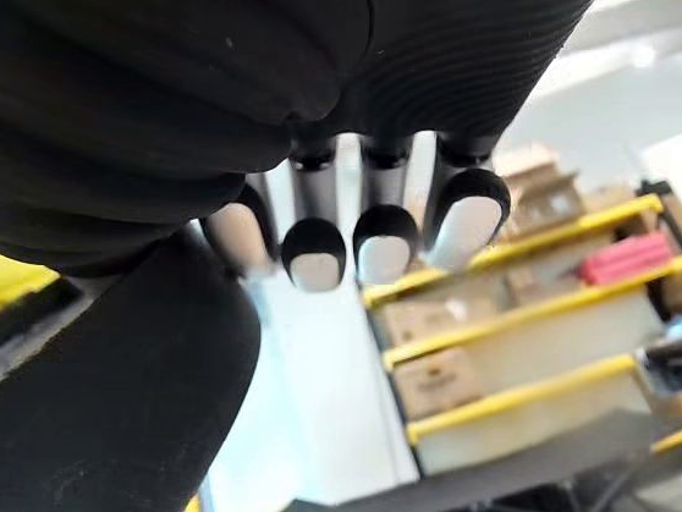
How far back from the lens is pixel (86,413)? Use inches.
The camera is 2.6in from pixel (86,413).
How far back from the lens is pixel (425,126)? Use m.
Maybe 0.091m.
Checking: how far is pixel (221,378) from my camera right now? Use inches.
It's roughly 3.4in from the lens.
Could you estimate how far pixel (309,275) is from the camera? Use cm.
11.4cm from the camera.
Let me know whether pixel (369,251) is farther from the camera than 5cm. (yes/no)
yes
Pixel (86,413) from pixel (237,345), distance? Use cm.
~3.5cm
